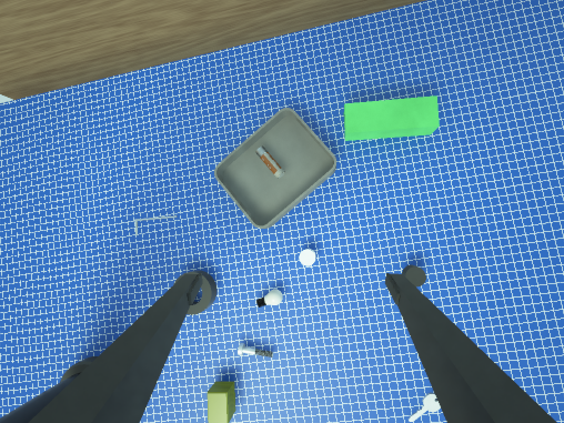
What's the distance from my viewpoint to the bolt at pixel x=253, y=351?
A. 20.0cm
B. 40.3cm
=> B.
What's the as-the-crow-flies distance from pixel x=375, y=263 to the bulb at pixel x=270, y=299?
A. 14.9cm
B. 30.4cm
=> A.
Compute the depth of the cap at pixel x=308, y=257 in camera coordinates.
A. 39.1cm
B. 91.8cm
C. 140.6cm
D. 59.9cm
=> A.
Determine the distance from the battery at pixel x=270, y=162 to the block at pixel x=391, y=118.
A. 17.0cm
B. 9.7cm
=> A.
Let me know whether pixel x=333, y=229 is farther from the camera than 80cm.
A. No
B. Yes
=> A.
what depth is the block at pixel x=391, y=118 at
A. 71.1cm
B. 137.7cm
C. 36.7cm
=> C.
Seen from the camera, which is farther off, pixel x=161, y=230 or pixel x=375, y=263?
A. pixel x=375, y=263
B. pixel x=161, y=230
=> B.
